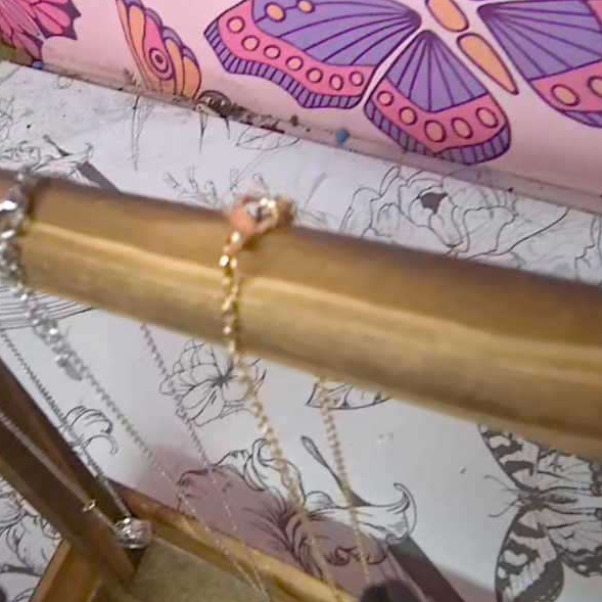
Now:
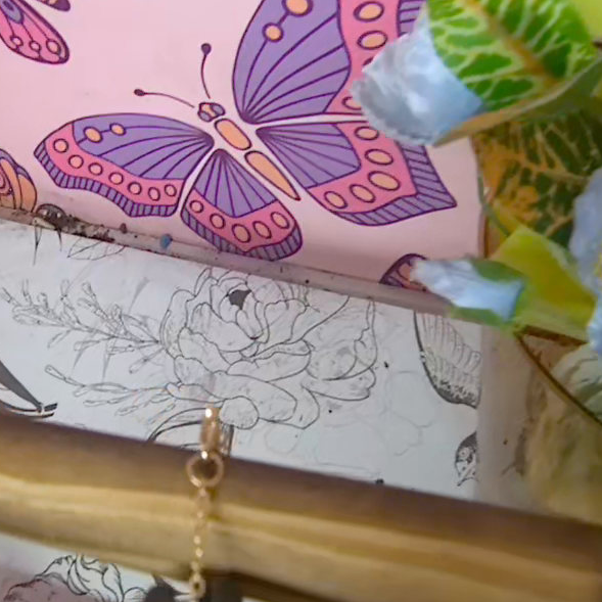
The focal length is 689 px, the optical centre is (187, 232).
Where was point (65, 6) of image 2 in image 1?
out of view
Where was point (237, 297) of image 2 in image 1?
[431, 200]
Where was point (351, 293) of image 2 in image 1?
[569, 206]
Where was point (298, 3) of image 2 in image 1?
out of view
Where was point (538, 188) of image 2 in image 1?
out of view
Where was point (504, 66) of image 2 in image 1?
out of view
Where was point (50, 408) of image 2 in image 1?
hidden
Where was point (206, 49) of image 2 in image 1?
out of view
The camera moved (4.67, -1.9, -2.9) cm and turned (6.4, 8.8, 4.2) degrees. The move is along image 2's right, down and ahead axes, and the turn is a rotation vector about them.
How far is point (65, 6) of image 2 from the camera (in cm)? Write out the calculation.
Match in image 1: out of view, so can't triangulate
Estimated depth ≈ 43.4 cm
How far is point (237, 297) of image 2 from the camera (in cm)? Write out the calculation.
Match in image 1: (431, 200)
Lens distortion: small
Corrected for the turn = (431, 200) rotated by (-6.4, -8.8, -4.2) degrees = (317, 264)
Disparity in x = 317 − 237 = 80 px
Pixels from centre = 317 − 187 = 130 px
Depth = (focal length × move right − pixels from centre × move ahead) ÷ disparity = (689 × 4.67 − 130 × (-2.9)) ÷ 80 = (3217.63 − (-377)) ÷ 80 = 3594.63 ÷ 80 = 44.9 cm
